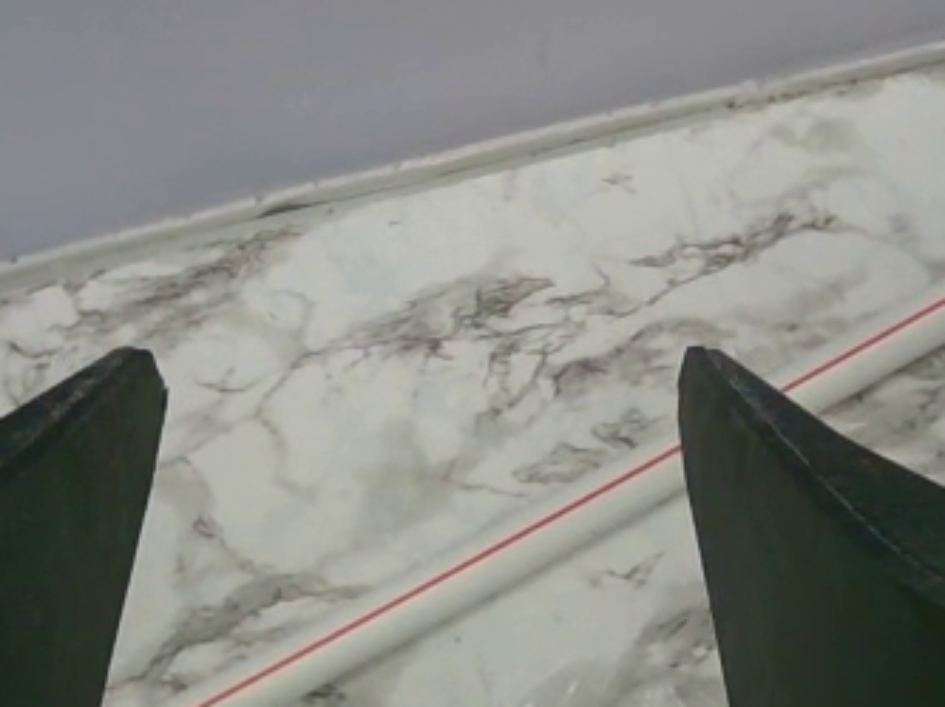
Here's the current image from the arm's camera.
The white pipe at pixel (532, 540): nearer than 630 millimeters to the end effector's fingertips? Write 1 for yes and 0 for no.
1
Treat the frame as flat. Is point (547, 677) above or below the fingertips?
below
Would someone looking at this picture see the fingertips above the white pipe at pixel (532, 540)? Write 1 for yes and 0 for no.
1
